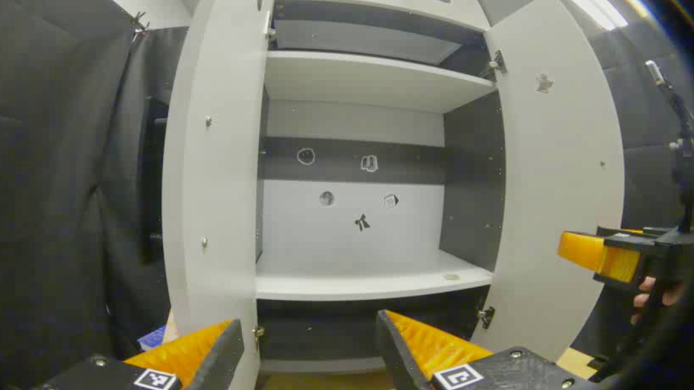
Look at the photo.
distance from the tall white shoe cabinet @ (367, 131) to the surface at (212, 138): 21.1 in.
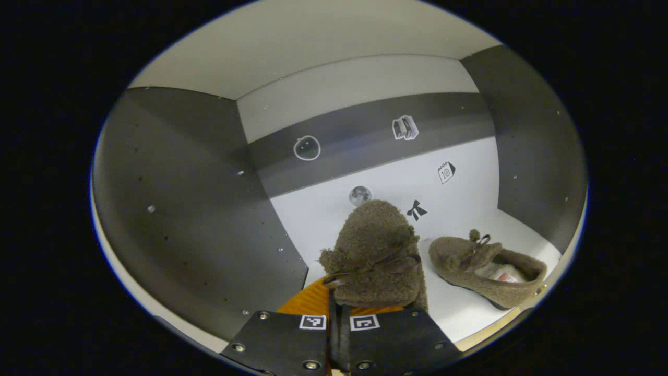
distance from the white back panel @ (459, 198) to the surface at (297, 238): 10.7 in.
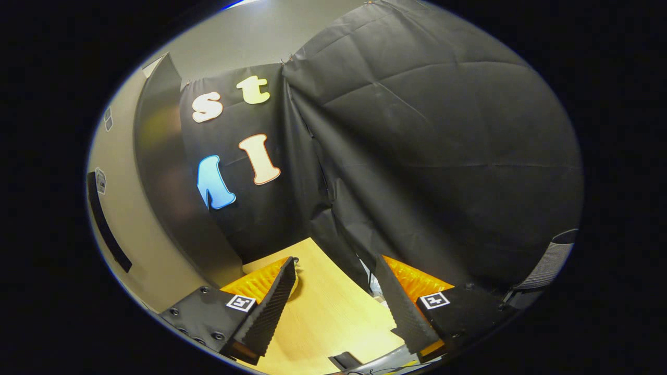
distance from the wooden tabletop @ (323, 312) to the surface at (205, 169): 34.1 in.
